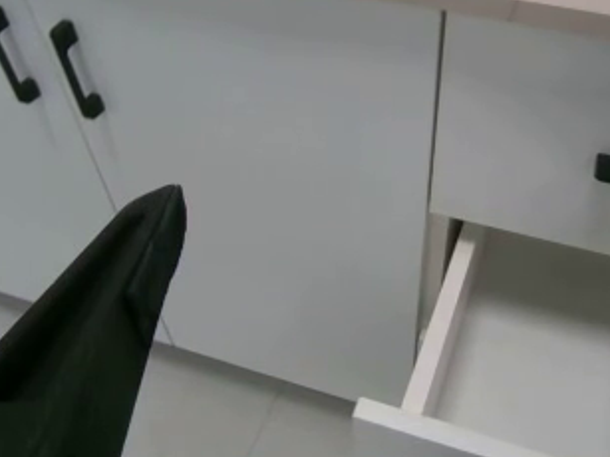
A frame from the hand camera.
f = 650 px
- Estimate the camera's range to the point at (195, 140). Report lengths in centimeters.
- 67.7 cm.
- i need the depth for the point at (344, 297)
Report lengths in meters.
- 0.764 m.
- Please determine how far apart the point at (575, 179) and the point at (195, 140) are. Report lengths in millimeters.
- 371 mm.
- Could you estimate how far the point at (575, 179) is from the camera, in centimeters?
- 52.7 cm.
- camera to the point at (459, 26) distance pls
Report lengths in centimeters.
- 47.5 cm.
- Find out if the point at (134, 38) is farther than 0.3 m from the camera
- Yes.
